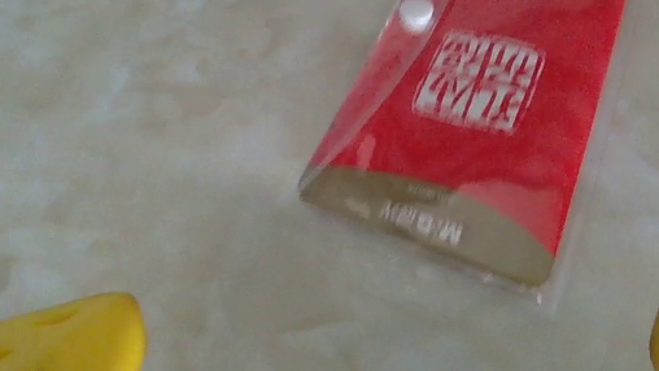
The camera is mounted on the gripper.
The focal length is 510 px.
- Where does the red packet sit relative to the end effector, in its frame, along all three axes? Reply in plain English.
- Relative to the gripper's fingertips, the red packet is positioned 3.1 cm to the right, 1.1 cm up and 8.7 cm forward.
